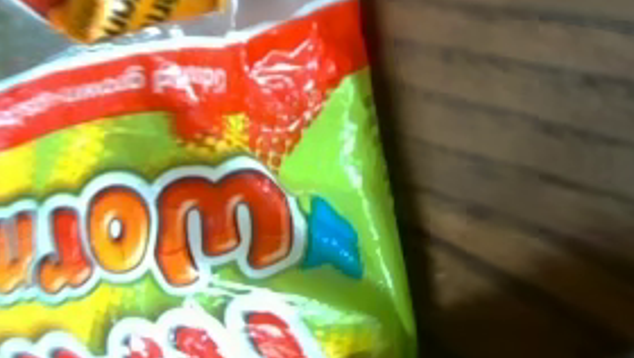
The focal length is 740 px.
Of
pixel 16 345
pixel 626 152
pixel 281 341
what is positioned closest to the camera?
pixel 626 152

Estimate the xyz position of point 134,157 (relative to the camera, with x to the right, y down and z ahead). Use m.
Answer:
(-0.025, -0.003, 0.104)

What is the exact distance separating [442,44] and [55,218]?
6.5 cm

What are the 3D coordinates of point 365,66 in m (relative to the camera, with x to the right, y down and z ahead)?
(0.006, -0.013, 0.087)

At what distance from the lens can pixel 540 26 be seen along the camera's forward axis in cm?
7.8

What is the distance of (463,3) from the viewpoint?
8.3cm

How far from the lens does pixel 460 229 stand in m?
0.091

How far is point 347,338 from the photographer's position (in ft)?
0.304

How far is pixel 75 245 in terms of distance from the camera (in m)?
0.114

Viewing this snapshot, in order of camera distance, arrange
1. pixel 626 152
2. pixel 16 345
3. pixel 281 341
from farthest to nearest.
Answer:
pixel 16 345 > pixel 281 341 > pixel 626 152

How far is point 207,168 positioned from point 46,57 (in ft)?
0.099

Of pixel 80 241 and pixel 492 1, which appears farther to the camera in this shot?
pixel 80 241

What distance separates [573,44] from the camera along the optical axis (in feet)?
0.248

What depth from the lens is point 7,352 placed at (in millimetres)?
129

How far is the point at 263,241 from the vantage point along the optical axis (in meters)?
0.096

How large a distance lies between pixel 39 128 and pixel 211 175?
32 mm

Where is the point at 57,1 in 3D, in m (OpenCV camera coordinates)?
(-0.035, -0.024, 0.102)

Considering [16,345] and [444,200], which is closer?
[444,200]

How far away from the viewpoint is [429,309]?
9.8 cm

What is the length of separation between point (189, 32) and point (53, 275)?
0.048 m

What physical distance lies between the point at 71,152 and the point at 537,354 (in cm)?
7.1
